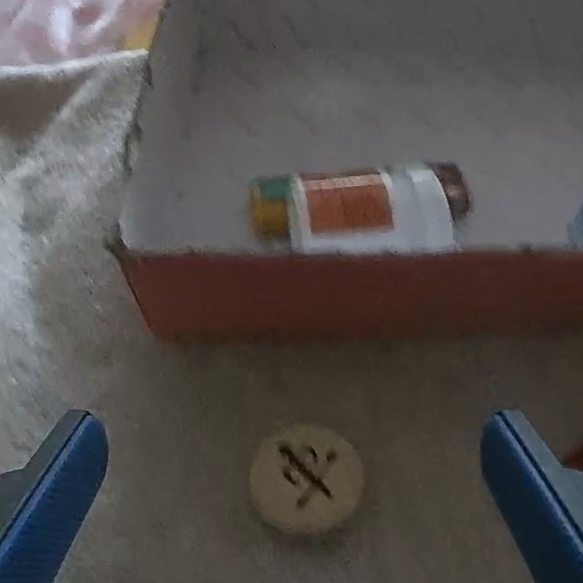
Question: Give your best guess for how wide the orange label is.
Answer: 2.3 centimeters

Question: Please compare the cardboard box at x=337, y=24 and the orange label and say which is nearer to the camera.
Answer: the orange label

